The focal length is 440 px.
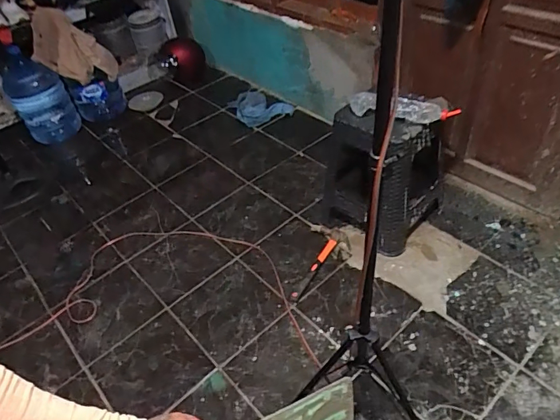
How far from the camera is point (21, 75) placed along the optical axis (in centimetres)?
207.3

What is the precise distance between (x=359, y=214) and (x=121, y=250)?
93.3 cm

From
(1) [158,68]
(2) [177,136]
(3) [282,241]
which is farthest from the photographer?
(1) [158,68]

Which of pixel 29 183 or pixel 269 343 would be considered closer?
pixel 269 343

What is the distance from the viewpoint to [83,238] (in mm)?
1793

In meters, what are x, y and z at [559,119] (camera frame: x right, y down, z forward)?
(0.874, -0.284, 1.379)

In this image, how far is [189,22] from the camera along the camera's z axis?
2673 mm

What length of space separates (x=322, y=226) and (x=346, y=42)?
2.946 ft

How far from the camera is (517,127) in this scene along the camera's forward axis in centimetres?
155.4

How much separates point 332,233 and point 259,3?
4.911ft

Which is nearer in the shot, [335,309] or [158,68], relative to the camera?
[335,309]

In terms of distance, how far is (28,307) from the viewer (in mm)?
1566

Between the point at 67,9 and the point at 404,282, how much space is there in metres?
2.103

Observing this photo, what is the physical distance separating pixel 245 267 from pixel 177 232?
36.3cm

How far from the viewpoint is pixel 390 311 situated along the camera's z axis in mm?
1426

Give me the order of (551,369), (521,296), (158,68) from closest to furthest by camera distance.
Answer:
1. (551,369)
2. (521,296)
3. (158,68)

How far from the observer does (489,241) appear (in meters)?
1.604

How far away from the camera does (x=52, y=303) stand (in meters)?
1.580

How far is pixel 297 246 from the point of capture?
1.674m

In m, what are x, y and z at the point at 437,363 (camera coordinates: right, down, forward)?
(0.461, 0.451, 1.291)

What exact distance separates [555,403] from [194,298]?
44.07 inches

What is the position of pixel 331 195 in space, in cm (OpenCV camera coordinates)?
(19.7, -5.6, 167.6)

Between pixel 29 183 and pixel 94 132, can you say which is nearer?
pixel 29 183
